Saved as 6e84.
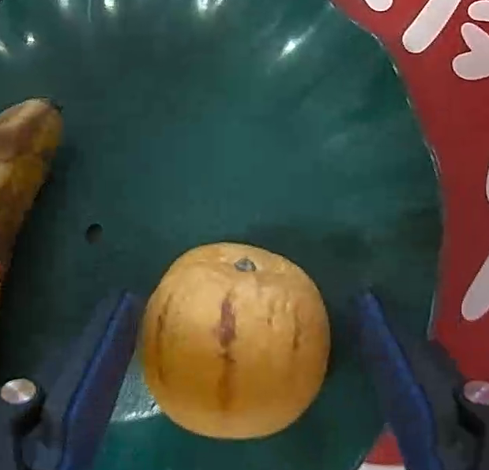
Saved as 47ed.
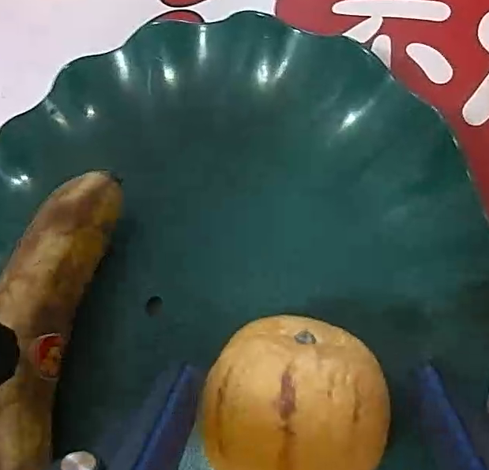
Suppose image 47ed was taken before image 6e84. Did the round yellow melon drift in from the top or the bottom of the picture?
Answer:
the bottom
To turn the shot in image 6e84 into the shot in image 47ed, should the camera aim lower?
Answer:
no
